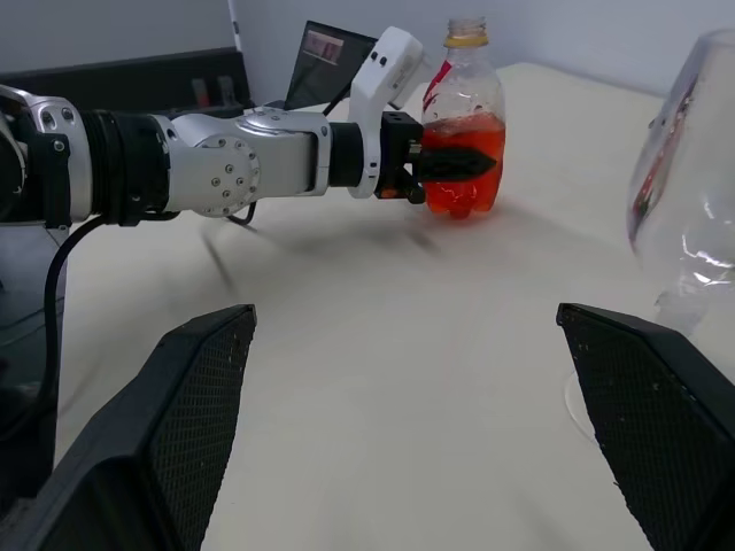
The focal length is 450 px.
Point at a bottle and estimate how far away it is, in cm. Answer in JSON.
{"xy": [465, 101], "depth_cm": 32.4}
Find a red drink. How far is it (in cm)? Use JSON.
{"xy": [457, 193], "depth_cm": 35.8}
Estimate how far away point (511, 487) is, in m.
0.195
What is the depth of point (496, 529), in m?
0.181
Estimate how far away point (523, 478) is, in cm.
19.9
